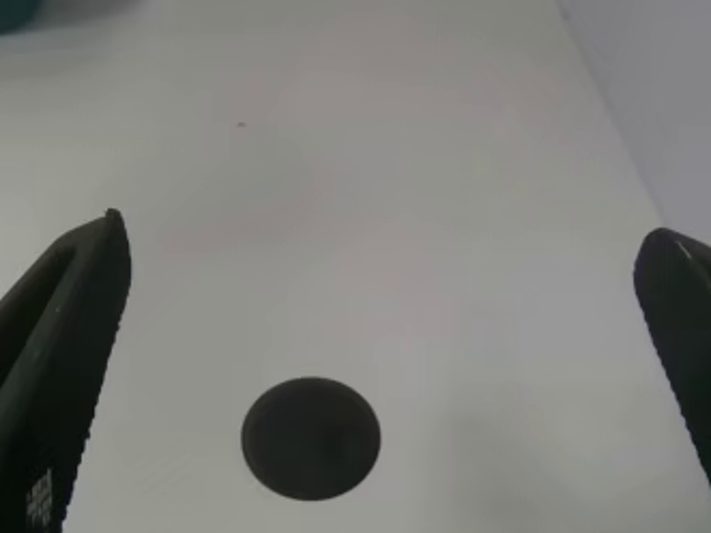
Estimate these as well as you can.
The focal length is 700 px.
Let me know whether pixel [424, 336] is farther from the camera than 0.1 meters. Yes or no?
Yes
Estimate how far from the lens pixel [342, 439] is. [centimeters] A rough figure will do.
29 centimeters
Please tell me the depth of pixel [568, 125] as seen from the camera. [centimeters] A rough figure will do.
45 centimeters
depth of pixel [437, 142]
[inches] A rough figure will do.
17 inches
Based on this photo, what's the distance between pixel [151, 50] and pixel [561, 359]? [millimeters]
349 millimeters
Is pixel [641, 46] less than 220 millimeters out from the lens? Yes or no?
No
